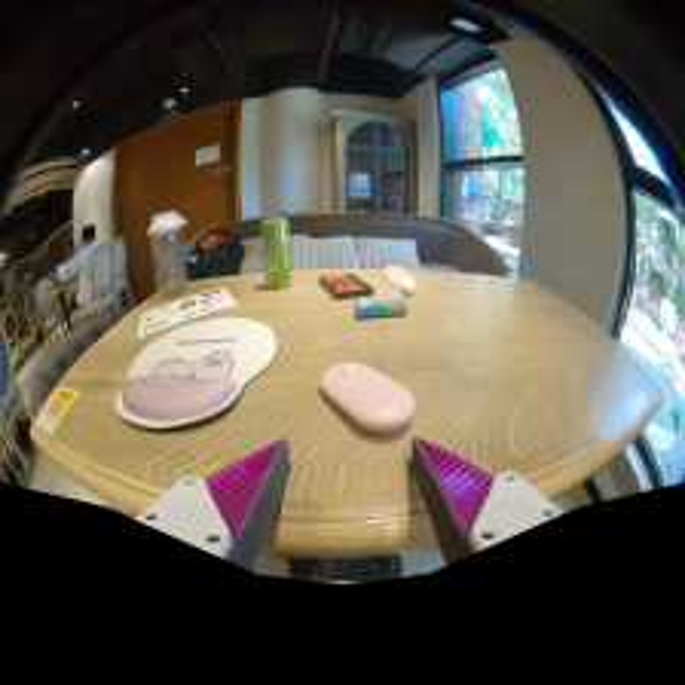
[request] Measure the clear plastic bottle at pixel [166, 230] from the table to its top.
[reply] ~7.5 inches.
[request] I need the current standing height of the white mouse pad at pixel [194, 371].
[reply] ~0.8 inches.
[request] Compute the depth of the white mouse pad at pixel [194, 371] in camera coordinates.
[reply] ~11.5 inches.
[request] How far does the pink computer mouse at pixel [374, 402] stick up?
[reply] ~0.8 inches.
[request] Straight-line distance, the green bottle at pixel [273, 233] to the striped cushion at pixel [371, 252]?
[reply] ~36.3 inches.
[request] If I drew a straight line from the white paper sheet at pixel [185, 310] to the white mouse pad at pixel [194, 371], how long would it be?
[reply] ~10.1 inches.
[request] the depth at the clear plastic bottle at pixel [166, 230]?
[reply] ~18.9 inches.
